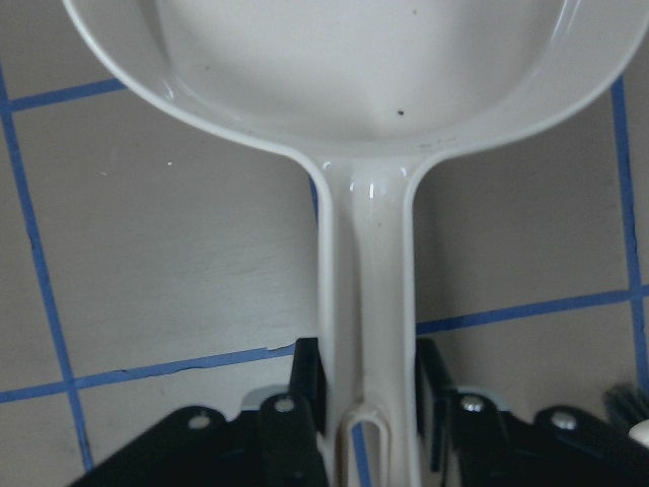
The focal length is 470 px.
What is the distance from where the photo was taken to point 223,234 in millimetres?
382

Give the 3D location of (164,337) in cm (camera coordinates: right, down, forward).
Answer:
(-13.7, 7.9, 39.1)

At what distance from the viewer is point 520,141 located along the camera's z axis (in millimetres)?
367

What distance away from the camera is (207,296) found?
0.387 meters

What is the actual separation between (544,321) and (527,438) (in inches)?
11.99

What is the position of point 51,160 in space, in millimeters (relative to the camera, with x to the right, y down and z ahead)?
(-228, -67, 384)

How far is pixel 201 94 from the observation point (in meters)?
0.199

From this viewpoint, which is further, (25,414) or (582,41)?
(25,414)

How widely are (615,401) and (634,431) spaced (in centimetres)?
2.6

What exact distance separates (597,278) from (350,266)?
304 mm

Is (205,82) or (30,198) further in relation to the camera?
(30,198)

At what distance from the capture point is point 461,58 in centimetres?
20.9

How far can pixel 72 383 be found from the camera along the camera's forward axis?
1.306 ft

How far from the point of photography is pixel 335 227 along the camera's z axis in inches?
5.81

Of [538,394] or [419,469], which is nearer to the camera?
[419,469]

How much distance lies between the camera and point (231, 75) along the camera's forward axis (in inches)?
8.11

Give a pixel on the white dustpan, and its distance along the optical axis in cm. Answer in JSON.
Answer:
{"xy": [365, 82], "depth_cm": 21.5}

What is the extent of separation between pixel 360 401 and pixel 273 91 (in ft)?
0.453
